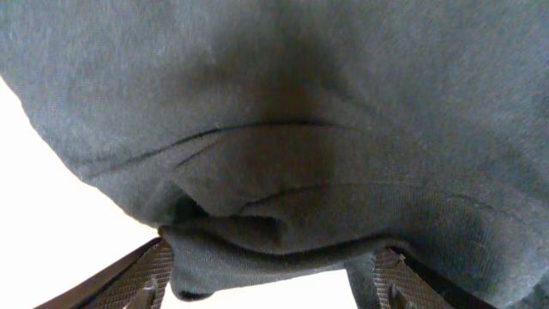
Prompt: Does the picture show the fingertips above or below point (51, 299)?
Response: The fingertips appear above point (51, 299) in the picture.

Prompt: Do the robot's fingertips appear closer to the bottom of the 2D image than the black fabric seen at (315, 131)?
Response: Yes.

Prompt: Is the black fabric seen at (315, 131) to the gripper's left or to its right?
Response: Pretty sure it's right.

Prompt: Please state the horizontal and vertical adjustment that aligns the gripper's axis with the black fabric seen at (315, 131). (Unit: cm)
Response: The gripper should go 1.3 cm to the right and 4.1 cm up.

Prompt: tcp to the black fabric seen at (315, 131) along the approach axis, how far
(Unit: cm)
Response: 1.0 cm or so.

